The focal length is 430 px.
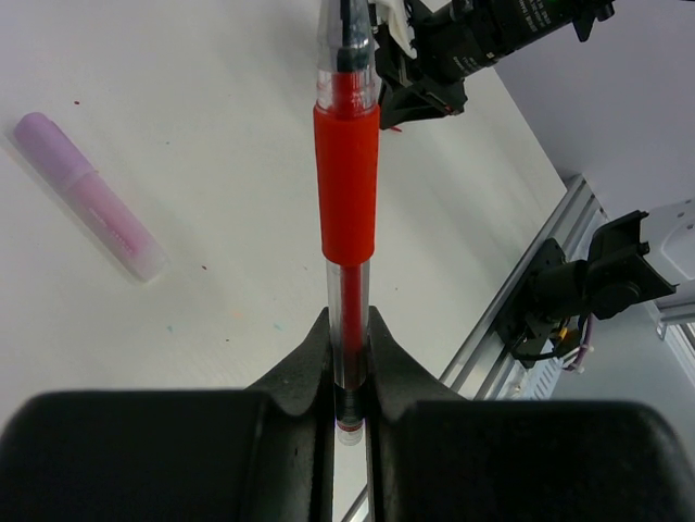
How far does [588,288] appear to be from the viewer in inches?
17.61

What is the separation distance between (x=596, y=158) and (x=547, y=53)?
0.611 feet

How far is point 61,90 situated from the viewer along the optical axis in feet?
0.912

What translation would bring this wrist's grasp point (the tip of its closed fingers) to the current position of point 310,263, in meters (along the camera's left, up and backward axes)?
(0.035, 0.018, -0.205)

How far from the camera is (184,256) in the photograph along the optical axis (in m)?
0.296

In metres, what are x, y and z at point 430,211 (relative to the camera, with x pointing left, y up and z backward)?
(-0.084, 0.056, -0.465)

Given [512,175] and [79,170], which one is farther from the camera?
[512,175]

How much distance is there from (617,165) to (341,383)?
29.23 inches

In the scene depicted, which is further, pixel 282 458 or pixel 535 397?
pixel 535 397

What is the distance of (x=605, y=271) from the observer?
1.399ft

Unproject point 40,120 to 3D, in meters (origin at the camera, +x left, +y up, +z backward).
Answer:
(0.187, 0.085, -0.251)

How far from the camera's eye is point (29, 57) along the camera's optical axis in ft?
0.895

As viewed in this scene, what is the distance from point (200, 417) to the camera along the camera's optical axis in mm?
34

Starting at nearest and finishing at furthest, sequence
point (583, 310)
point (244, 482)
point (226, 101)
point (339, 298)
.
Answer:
point (244, 482), point (339, 298), point (226, 101), point (583, 310)

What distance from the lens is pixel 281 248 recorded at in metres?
0.343

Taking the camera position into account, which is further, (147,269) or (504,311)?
(504,311)

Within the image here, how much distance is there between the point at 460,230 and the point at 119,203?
34.9cm

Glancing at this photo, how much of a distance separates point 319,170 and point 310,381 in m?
0.042

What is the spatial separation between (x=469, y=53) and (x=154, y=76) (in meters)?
0.240

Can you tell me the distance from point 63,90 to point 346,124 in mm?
303

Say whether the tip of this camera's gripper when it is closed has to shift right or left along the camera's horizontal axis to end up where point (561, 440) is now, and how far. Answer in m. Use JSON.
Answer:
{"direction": "right", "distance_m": 0.018}

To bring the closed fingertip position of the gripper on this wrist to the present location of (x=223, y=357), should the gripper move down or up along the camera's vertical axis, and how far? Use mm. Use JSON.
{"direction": "down", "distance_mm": 46}

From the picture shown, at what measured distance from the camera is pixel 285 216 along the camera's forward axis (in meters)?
0.353

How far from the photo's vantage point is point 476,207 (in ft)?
1.699

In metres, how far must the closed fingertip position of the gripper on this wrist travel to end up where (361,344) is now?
0.046

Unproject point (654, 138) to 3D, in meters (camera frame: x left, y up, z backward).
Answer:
(-0.454, 0.188, -0.635)

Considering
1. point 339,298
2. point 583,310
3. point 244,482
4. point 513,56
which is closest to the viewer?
point 244,482
